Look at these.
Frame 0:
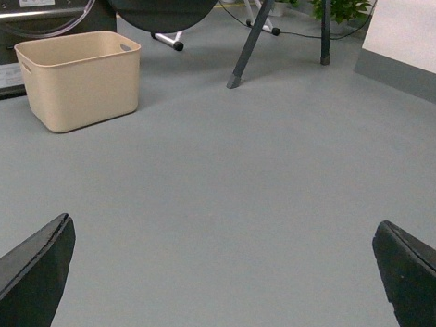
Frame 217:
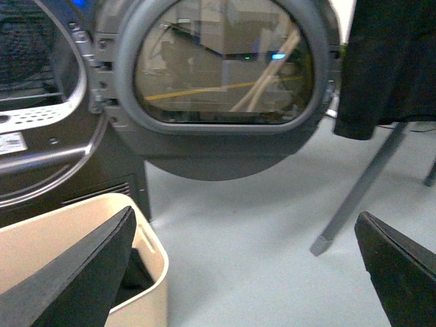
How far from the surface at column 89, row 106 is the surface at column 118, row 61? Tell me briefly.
Around 0.150 m, point to point.
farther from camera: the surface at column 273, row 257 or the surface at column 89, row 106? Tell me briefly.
The more distant is the surface at column 273, row 257.
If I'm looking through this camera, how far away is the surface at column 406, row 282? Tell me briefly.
Its depth is about 0.077 m.
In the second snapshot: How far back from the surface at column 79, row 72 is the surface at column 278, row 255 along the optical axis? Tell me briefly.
Close to 0.231 m.
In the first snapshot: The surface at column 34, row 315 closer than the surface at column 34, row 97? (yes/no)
Yes
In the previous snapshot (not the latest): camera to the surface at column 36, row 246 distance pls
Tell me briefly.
The surface at column 36, row 246 sits about 0.081 m away.
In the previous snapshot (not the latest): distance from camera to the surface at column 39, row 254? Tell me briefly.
The surface at column 39, row 254 sits about 0.078 m away.
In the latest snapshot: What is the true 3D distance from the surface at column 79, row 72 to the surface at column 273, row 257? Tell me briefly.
Straight line: 0.654 m.
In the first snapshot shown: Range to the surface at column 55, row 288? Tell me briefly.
The camera is 0.088 m from the surface at column 55, row 288.
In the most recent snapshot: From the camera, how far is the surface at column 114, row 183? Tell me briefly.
Somewhere near 0.662 m.
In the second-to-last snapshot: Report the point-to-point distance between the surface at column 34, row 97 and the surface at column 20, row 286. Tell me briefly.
I'd say 1.227 m.
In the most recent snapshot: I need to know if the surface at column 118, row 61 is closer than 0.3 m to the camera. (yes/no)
No
